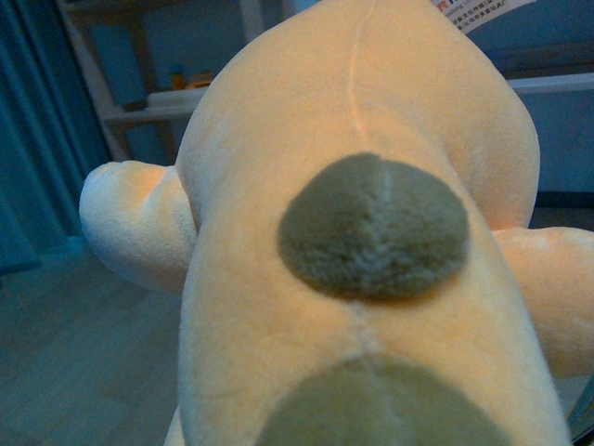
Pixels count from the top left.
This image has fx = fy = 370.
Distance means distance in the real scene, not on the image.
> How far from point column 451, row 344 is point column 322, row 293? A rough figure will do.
1 inch
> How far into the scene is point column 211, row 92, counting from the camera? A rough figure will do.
4 inches
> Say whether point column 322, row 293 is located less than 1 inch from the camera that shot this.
No
